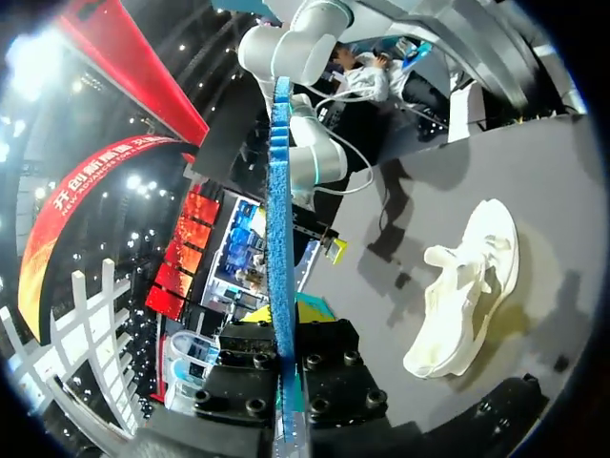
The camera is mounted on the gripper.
Find the real distance, not the image one, between the surface at (x=369, y=197) and the surface at (x=226, y=267).
A. 6.41 m
B. 4.39 m
Answer: A.
How far away from the viewer does the surface at (x=468, y=185) sit?
A. 0.74 m
B. 0.47 m
C. 1.16 m
D. 0.30 m
Answer: D.
the depth at the surface at (x=172, y=179)?
A. 12.10 m
B. 5.58 m
Answer: B.
Tell me the distance from the camera to the surface at (x=226, y=267).
A. 9.44 m
B. 6.40 m
Answer: B.
Camera-to-surface at (x=358, y=91) range?
A. 1.37 m
B. 2.81 m
C. 0.66 m
Answer: A.
Quick check: how far is the surface at (x=358, y=91) from the surface at (x=192, y=350)?
A. 15.70 m
B. 7.33 m
Answer: B.
How far back is the surface at (x=406, y=110) relative to the surface at (x=369, y=197), as seen by the camera?
A. 0.58 m
B. 1.04 m
C. 1.86 m
D. 0.32 m
Answer: A.
Say the depth of the surface at (x=192, y=350).
A. 1.66 m
B. 2.86 m
C. 0.97 m
D. 4.93 m
Answer: D.
